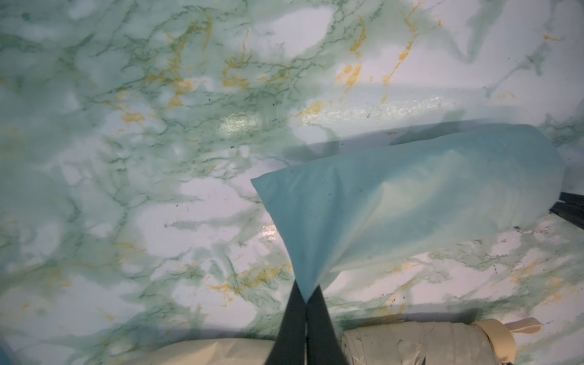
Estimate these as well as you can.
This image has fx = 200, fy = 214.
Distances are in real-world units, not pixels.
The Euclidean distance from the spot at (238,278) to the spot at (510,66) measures two hundred sixty-two millimetres.
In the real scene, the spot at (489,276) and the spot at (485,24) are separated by two hundred eleven millimetres, point to point.
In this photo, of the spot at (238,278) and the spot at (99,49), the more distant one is the spot at (238,278).
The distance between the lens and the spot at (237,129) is one hundred forty-three millimetres.
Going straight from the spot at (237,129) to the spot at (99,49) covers ninety-one millimetres.
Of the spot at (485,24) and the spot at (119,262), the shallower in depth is the spot at (485,24).
